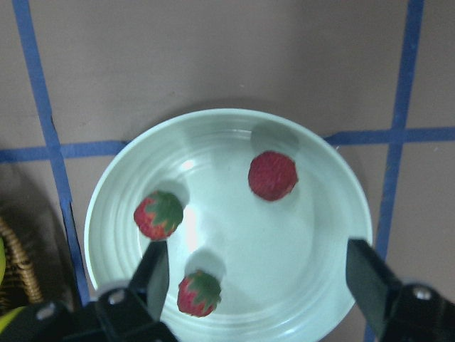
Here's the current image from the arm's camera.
[request] How far in front of the end effector tip, along its axis, is the plate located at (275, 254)? Use centimeters.
[reply] 8.4 cm
[request] My fingers vs the plate: how far apart, left to right? Use centimeters.
[reply] right: 1.8 cm
